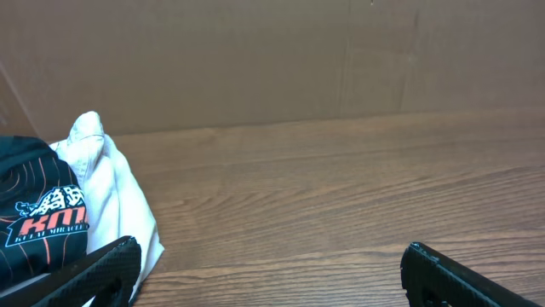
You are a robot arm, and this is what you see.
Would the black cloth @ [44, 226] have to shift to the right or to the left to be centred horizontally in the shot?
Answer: Right.
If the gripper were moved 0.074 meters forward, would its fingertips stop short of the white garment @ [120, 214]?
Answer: Yes.
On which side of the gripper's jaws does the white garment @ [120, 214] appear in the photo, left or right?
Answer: Left.
